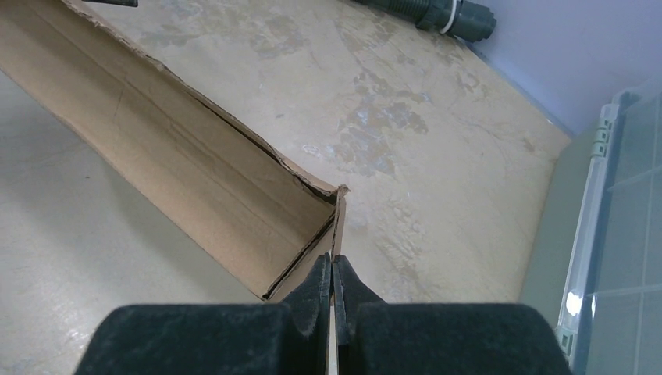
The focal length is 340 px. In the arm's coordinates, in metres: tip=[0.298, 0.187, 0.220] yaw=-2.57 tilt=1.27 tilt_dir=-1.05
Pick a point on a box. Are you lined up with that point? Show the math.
Box: at (179, 172)
Spot straight below the gripper: (301, 310)
Offset right in the picture: about -0.082 m
Offset up in the picture: about 0.050 m
Picture right, in the arm's axes = (cos(yaw), sin(yaw)) = (cos(-2.57), sin(-2.57)) = (-0.841, -0.541)
Picture up, in the arm's axes = (-sin(yaw), cos(yaw)) = (0.541, -0.841)
Move = offset right * picture right + offset up * picture up = -0.082 * (-0.841, -0.541) + 0.050 * (0.541, -0.841) = (0.096, 0.002) m
Goal = tip + move = (0.298, 0.187) + (0.096, 0.002) = (0.394, 0.189) m
Length of the move = sqrt(0.096^2 + 0.002^2) = 0.096 m
Lined up (within 0.02 m)? 0.096 >= 0.02, so no
